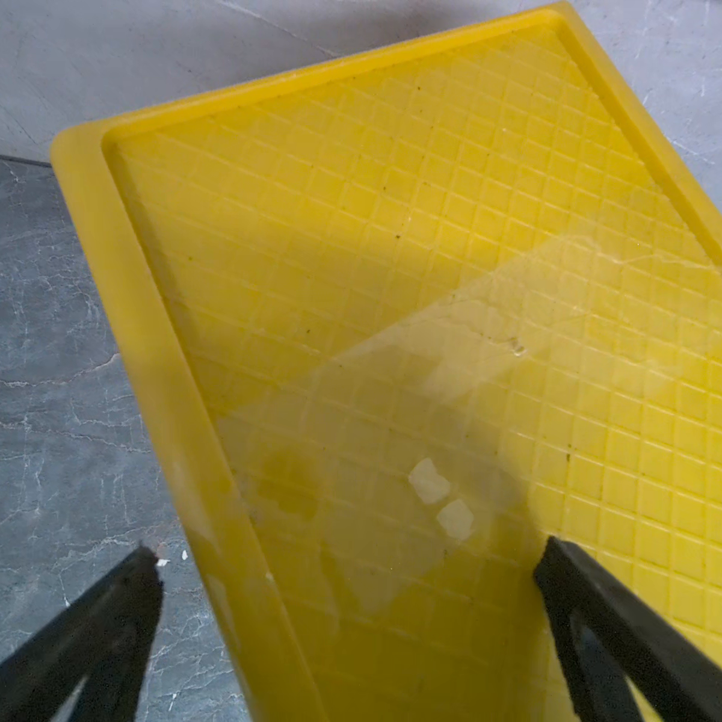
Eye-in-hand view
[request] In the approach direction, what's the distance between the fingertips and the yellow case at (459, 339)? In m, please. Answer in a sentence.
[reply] Along the tool axis, the yellow case at (459, 339) sits beyond the tool tip by 0.035 metres.
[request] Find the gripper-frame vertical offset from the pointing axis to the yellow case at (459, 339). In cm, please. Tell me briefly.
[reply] You'd move 4.0 centimetres up.
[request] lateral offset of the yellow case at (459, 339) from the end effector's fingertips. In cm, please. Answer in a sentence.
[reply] Measured left/right from the fingertips, the yellow case at (459, 339) sits 2.9 centimetres right.
